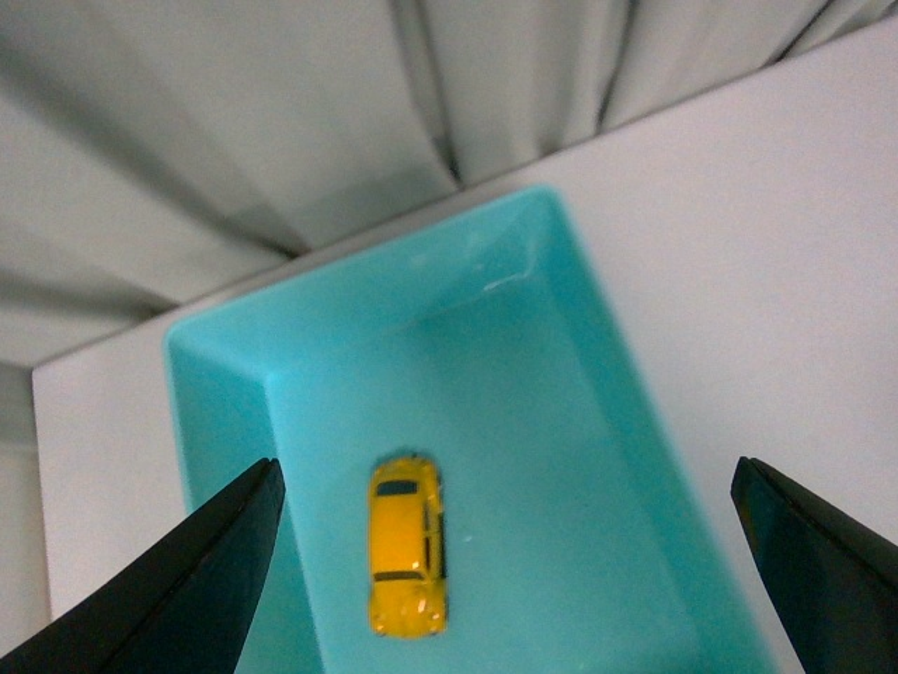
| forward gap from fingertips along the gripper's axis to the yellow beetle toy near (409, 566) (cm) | 13.3 |
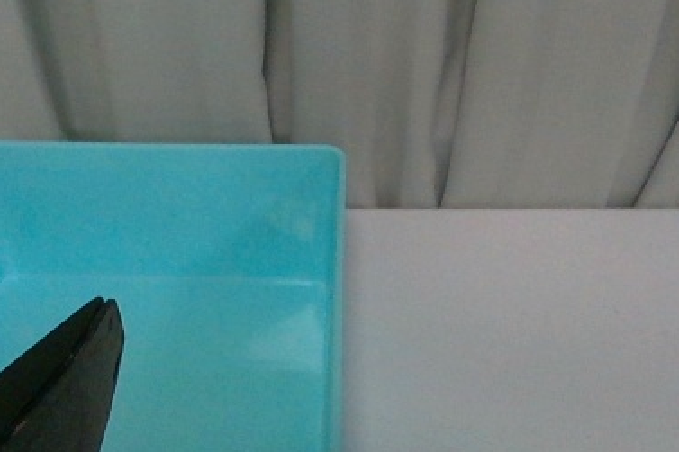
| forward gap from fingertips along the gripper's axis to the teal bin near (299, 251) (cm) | 29.5 |
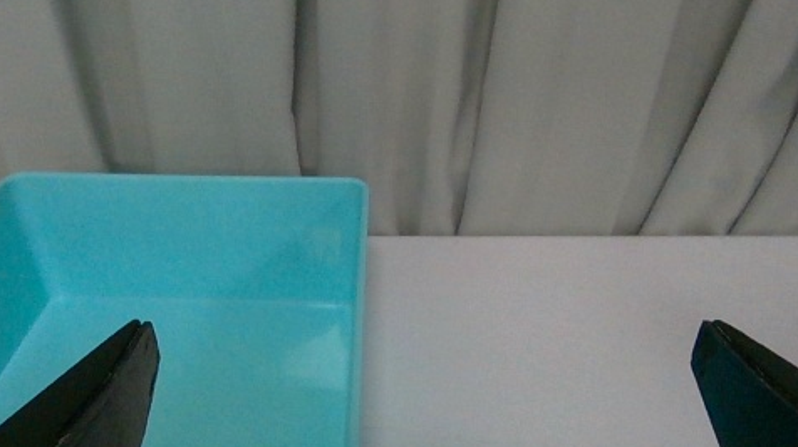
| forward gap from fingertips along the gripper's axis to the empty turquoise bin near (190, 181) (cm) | 29.8 |
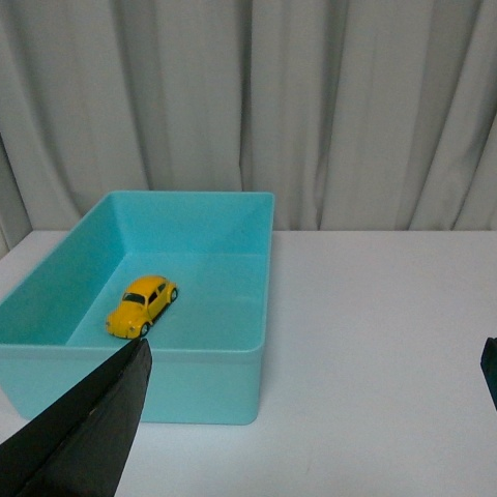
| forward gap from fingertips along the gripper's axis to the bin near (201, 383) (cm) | 15.9 |
